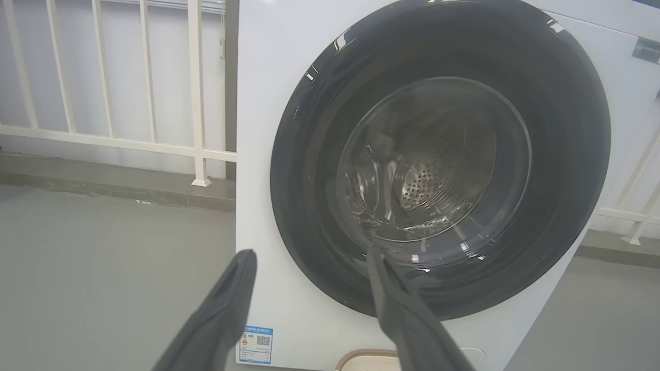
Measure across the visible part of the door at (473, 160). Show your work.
True size ≈ 44.4 cm
Edges: (271, 160), (608, 160)
Size in the image = 608 − 271 = 337 px
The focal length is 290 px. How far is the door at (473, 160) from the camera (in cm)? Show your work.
Depth = focal length × true size ÷ size in the image = 290 × 44.4 ÷ 337 = 38.2 cm
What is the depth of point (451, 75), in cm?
36.0
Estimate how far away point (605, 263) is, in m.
1.188
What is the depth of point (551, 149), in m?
0.378
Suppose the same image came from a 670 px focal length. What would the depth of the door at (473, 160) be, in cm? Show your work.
Depth = focal length × true size ÷ size in the image = 670 × 44.4 ÷ 337 = 88.3 cm
